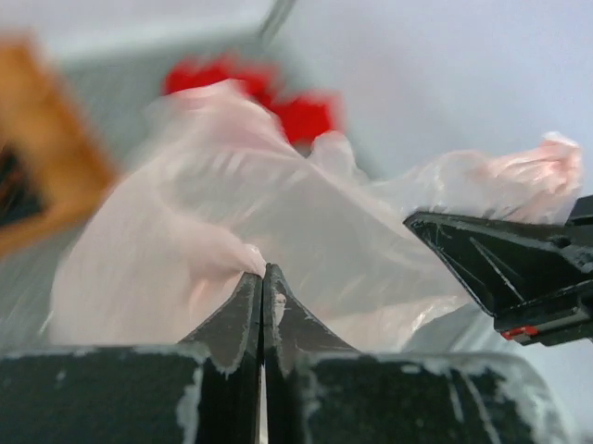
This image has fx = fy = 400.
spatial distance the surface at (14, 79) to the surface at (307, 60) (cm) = 54.2
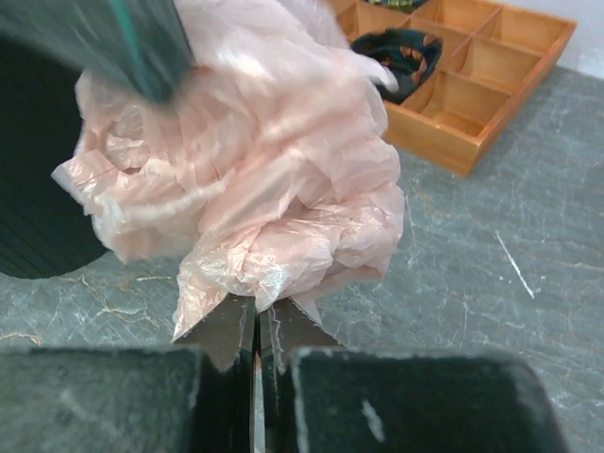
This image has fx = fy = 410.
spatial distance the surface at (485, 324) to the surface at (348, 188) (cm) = 28.2
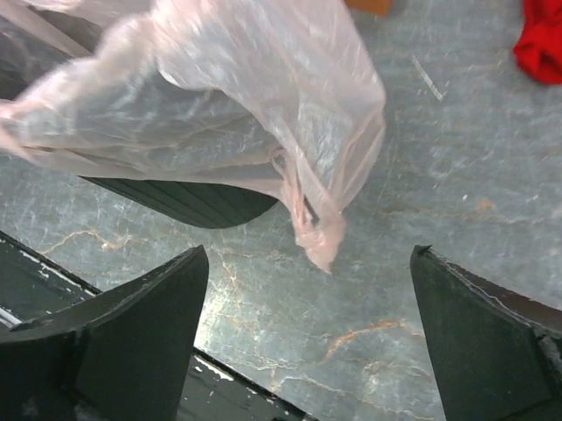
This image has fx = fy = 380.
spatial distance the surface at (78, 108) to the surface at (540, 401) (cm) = 17.8
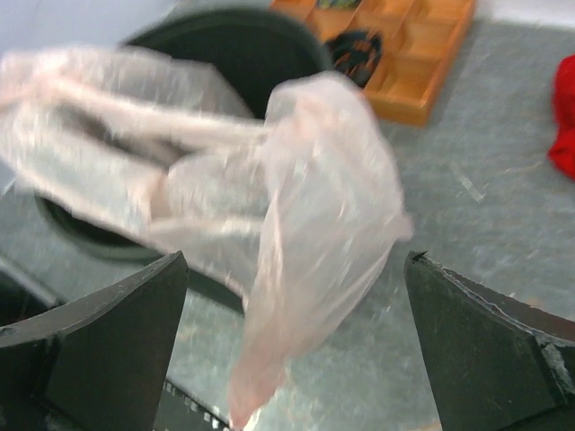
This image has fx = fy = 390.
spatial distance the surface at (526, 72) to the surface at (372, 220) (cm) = 51.9
